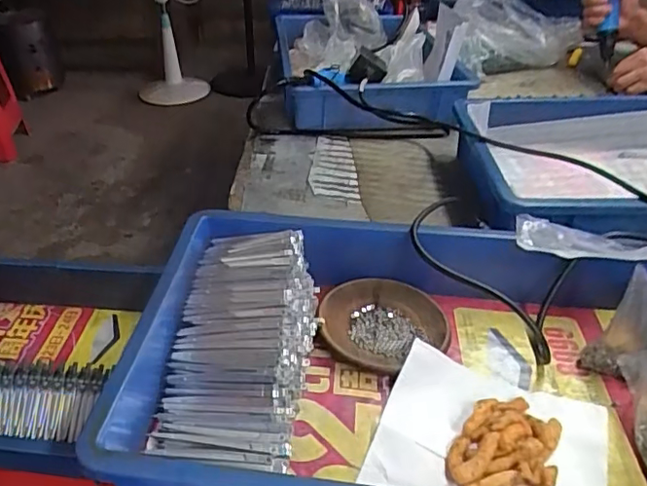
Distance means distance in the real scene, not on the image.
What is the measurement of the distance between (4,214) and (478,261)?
163.5 centimetres

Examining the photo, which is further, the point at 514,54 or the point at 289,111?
the point at 514,54

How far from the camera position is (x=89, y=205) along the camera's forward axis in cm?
173.2

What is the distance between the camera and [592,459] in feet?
1.359

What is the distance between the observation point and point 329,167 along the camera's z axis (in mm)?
775

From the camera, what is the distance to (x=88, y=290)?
73.1cm

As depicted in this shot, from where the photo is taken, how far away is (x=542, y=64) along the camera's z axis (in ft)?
3.741

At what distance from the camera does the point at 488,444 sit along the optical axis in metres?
0.406

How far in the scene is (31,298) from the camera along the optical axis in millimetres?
739

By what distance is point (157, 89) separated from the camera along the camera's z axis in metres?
2.279

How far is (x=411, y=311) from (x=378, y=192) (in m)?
0.241

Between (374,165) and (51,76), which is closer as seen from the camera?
(374,165)

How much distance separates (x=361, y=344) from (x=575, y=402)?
0.550ft

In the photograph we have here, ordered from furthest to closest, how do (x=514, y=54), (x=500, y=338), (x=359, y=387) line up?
(x=514, y=54)
(x=500, y=338)
(x=359, y=387)

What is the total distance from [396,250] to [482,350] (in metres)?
0.117

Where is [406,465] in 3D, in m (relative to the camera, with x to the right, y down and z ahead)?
(0.057, 0.157, 0.404)

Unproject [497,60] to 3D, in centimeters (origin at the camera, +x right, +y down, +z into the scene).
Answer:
(32.4, -34.4, 110.1)

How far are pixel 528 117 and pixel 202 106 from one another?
170.0cm

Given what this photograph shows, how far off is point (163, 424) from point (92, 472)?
9.0 centimetres

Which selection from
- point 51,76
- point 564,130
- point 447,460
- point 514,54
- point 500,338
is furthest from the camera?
point 51,76

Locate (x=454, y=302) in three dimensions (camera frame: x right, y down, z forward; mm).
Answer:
(123, 56, 549)

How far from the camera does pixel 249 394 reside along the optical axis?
1.323 feet

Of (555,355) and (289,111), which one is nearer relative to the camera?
(555,355)
